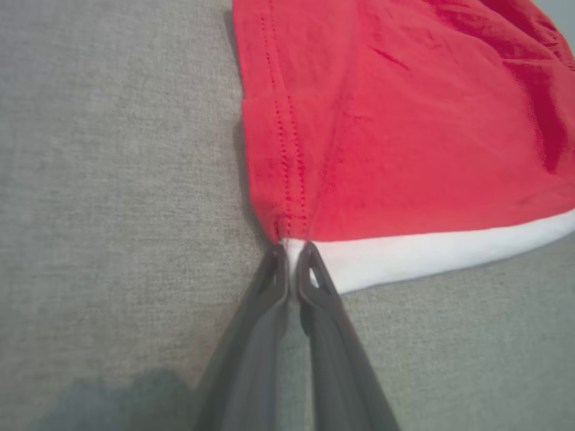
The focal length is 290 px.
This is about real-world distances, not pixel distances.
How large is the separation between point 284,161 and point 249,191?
0.056ft

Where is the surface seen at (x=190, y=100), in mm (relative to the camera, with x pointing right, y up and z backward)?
(-38, 46, -120)

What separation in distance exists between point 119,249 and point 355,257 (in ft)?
0.271

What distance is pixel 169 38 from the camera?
13.0 centimetres

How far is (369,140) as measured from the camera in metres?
0.146

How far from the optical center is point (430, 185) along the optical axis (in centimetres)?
15.0

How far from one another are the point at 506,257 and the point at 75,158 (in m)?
0.200

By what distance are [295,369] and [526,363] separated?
0.433 feet

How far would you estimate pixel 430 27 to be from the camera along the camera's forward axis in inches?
8.10

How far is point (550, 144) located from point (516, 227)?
96mm

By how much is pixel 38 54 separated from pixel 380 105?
0.149 meters

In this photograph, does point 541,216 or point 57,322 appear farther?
point 541,216

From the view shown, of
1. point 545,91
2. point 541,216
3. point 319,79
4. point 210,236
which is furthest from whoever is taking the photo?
point 545,91

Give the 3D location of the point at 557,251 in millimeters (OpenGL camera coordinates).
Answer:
(176, -23, -177)

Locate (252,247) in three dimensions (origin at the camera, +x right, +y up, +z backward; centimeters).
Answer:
(-1.2, -1.2, -10.5)

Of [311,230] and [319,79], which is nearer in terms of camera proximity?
[311,230]

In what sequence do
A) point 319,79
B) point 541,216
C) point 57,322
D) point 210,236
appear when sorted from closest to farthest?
point 57,322 → point 210,236 → point 319,79 → point 541,216

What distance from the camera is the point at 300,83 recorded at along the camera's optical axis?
0.431ft

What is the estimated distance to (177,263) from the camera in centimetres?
9.5

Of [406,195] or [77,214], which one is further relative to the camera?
[406,195]

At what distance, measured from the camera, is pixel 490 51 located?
0.221 metres

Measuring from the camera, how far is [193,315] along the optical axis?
0.299 feet

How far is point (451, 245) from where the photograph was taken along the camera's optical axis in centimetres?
13.5
